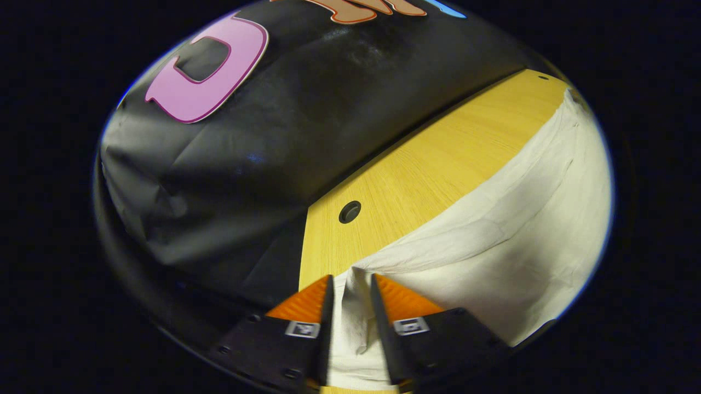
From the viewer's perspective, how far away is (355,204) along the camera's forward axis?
333mm

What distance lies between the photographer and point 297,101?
10.27 inches

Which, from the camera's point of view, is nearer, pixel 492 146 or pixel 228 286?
pixel 492 146

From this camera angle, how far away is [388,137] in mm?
365

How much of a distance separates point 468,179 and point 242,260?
22.29 inches

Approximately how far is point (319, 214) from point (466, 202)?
316 millimetres

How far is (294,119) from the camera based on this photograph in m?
0.283

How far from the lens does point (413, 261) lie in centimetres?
15.2

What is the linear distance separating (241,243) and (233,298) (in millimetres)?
260

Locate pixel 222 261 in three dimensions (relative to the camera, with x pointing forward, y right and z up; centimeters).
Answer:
(38.6, -37.5, -20.2)

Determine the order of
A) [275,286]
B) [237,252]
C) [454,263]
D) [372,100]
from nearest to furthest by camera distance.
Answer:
1. [454,263]
2. [372,100]
3. [237,252]
4. [275,286]

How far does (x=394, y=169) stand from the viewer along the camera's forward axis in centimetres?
32.4

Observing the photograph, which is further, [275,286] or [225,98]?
[275,286]

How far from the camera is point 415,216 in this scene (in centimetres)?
22.0

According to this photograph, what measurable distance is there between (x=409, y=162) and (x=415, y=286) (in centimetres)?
24.7

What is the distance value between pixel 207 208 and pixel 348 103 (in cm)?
41.0

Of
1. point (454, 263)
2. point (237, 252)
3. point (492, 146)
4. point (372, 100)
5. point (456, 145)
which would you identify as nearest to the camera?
point (454, 263)

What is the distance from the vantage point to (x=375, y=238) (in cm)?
24.4

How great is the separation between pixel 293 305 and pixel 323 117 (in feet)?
1.089

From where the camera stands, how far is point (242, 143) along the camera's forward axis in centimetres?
27.6

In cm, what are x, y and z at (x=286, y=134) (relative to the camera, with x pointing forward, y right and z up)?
(29.9, -12.3, 14.5)

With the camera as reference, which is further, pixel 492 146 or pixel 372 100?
pixel 372 100

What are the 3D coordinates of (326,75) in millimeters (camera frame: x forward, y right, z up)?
(239, -44, 262)
